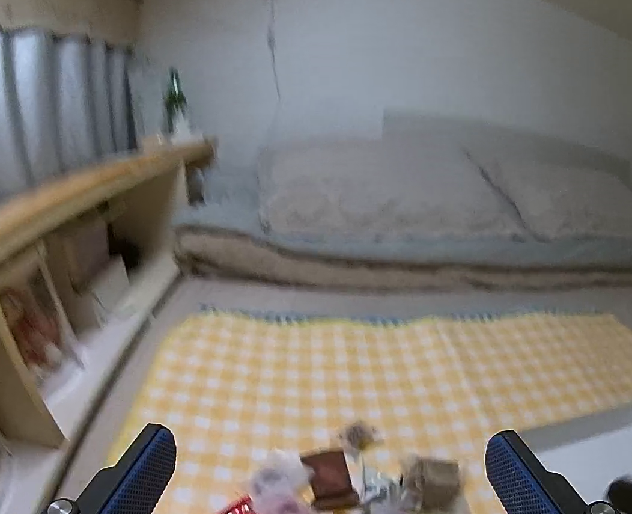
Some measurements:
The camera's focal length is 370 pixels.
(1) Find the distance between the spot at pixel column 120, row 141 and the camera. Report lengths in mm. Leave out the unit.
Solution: 1263
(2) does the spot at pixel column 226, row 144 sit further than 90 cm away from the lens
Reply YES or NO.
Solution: YES.
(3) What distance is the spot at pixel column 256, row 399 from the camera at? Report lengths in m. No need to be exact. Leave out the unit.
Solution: 0.56
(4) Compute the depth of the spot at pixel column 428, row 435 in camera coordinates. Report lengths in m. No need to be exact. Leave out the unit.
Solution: 0.49
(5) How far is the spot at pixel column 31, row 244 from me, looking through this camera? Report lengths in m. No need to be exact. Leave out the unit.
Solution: 0.56
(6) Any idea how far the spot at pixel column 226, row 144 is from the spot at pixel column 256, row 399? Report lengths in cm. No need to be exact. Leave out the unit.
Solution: 107
